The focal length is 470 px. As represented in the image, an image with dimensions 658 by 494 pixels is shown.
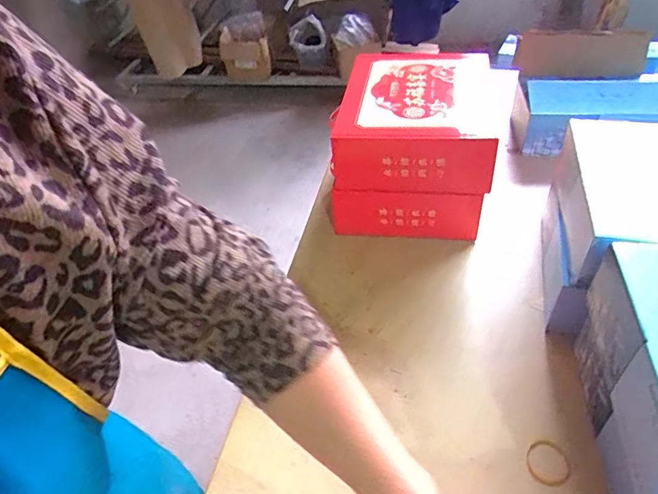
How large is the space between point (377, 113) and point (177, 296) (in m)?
0.68

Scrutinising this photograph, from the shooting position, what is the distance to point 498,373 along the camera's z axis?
70.3cm

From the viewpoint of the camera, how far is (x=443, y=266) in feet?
2.84

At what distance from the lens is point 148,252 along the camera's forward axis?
26.0cm

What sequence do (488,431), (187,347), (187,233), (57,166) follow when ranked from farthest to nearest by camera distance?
(488,431) > (187,347) > (187,233) > (57,166)

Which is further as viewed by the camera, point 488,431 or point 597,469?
point 488,431

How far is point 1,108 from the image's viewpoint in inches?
7.87

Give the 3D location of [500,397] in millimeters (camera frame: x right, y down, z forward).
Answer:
(250, 219, 677)

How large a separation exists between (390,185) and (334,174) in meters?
0.12

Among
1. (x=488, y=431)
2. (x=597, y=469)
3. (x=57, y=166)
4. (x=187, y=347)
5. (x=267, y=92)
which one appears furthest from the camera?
(x=267, y=92)

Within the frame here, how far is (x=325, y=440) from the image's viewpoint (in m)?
0.34

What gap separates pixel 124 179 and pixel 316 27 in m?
2.62

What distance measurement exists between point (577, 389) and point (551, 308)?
12.7 cm

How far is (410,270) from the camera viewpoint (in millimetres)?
866

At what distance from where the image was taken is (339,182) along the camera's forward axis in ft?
3.00

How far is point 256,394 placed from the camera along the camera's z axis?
1.176ft

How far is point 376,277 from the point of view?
33.62 inches

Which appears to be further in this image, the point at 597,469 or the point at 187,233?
the point at 597,469

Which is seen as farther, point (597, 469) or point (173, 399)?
point (173, 399)

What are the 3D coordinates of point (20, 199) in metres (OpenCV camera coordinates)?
(-0.123, -0.019, 0.195)

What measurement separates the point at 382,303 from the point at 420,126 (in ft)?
1.02

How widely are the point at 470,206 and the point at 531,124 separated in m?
0.36

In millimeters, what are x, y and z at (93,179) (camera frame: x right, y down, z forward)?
(-109, -32, 226)
